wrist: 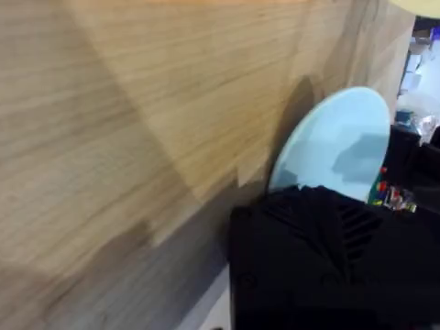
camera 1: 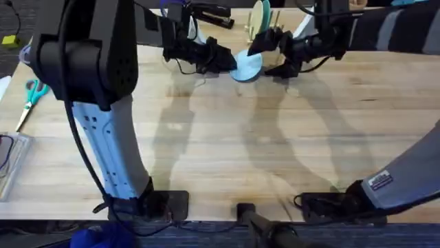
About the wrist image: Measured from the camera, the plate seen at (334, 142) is 20 cm away.
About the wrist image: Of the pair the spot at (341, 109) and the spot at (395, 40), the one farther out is the spot at (395, 40).
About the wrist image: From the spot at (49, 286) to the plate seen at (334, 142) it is 16 cm.
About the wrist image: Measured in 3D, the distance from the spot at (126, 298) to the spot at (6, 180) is 6 cm.
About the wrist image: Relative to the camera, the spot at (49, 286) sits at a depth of 8 cm.
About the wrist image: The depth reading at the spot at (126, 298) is 11 cm.
